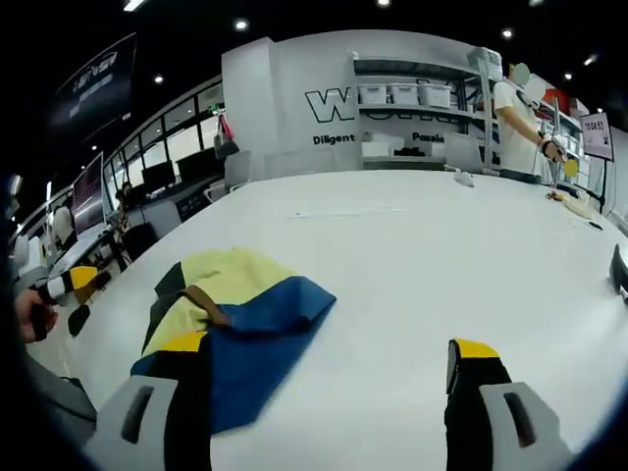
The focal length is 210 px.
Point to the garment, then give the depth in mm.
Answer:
[240, 304], 226 mm

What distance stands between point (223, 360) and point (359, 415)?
5.22 inches

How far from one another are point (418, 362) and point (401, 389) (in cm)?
3.2

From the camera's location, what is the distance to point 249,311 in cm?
21.4

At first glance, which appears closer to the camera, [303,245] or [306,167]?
[303,245]

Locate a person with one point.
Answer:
(515, 118)

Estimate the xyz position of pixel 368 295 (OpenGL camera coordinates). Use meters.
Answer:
(0.052, -0.062, -0.245)

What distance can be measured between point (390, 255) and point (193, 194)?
2270 mm

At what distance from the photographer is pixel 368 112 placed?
203.7cm

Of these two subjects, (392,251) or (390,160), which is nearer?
(392,251)

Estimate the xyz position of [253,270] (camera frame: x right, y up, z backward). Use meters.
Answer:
(-0.099, -0.034, -0.272)

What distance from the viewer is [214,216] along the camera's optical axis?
62.4cm

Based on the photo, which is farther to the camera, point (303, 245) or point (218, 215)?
point (218, 215)

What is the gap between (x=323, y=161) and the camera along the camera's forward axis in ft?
3.624

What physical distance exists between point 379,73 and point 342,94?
1.815 ft

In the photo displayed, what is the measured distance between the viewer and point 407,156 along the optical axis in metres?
1.781

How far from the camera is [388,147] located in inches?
73.61

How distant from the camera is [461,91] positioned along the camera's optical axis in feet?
5.628

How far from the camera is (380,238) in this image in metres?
0.365
